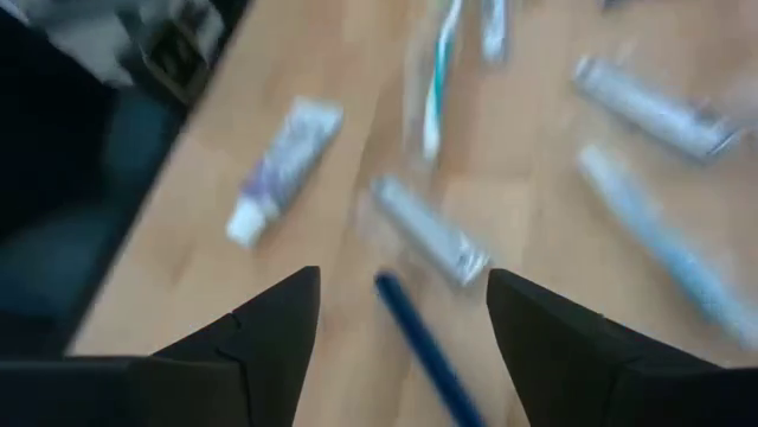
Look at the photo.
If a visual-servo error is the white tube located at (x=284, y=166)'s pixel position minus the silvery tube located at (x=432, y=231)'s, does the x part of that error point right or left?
left
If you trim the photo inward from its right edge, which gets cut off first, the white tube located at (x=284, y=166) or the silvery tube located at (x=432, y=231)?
the silvery tube
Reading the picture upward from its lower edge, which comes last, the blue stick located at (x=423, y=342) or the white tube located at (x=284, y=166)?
the white tube
